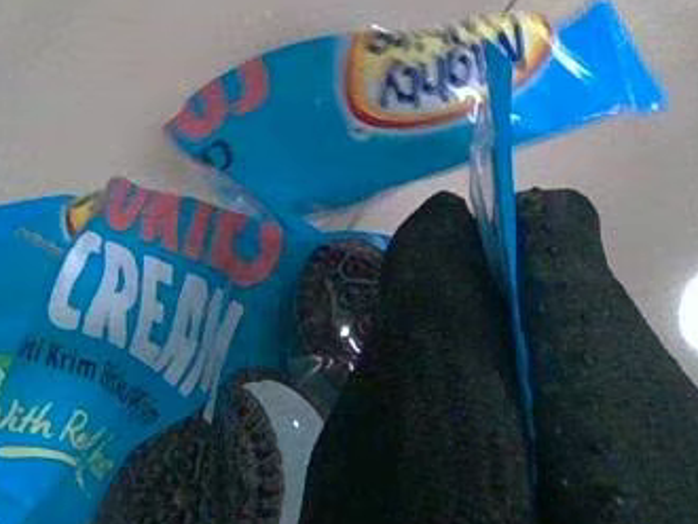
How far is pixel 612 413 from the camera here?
6.1 cm

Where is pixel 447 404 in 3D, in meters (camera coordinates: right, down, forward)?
(0.007, 0.010, 0.063)

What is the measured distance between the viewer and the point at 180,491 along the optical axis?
133 millimetres

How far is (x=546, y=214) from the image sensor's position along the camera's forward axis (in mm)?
84

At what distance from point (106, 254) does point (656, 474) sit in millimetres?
127

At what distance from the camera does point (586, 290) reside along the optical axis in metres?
0.072

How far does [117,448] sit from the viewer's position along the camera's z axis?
14.9cm

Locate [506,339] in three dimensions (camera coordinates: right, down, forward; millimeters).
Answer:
(13, 6, 70)

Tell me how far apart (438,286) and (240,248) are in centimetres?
8.8

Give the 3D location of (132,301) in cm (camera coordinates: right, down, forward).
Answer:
(-3.9, 0.7, 16.1)

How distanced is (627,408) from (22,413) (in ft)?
0.395

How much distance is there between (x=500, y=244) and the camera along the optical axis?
0.077m

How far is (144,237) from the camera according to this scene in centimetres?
16.6

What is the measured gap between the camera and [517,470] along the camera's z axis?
0.201ft

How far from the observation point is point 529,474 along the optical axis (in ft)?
0.204
